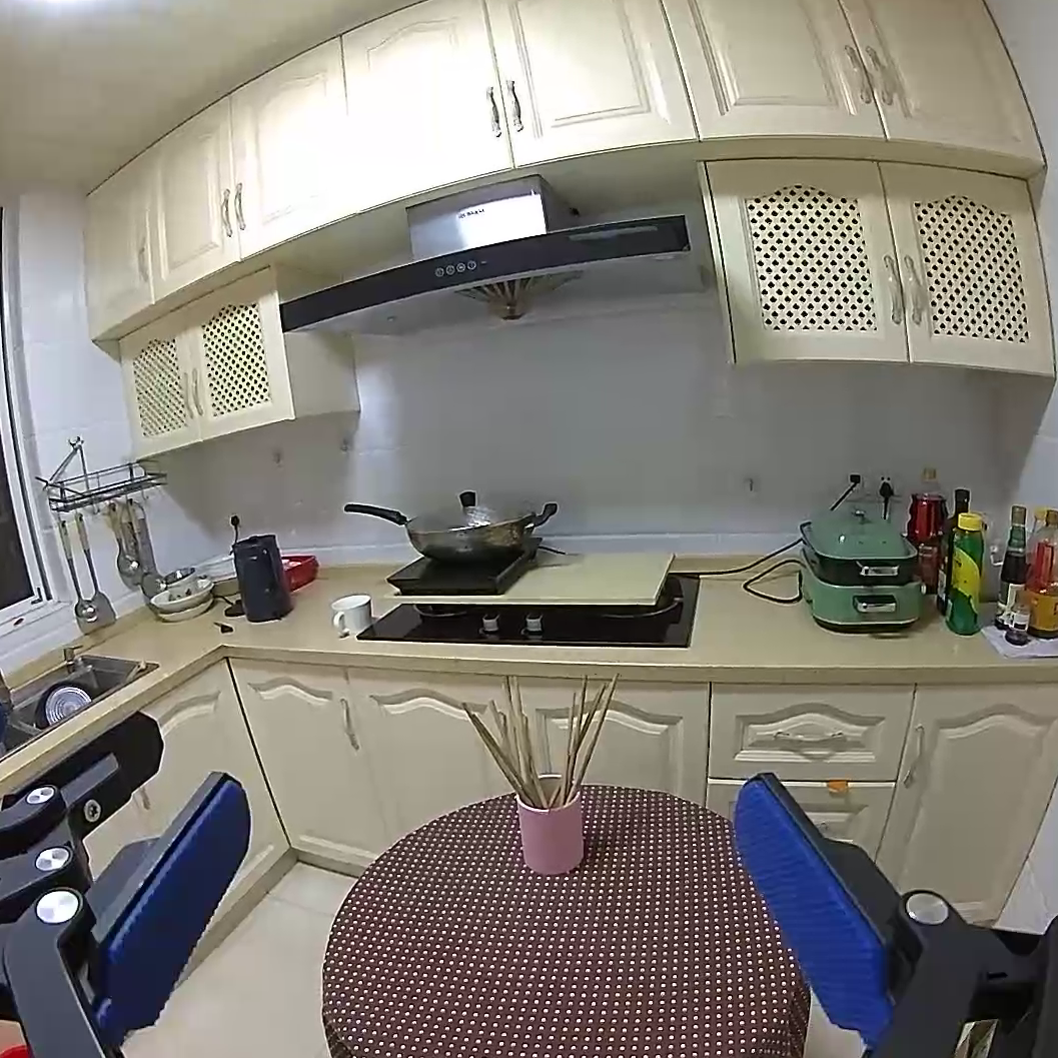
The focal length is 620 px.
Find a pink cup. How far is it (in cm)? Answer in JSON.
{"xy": [551, 837], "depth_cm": 71.5}
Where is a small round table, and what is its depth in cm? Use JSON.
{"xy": [564, 1007], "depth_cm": 53.1}
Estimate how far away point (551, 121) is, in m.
0.92
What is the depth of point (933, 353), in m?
0.91
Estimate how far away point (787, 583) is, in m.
1.38
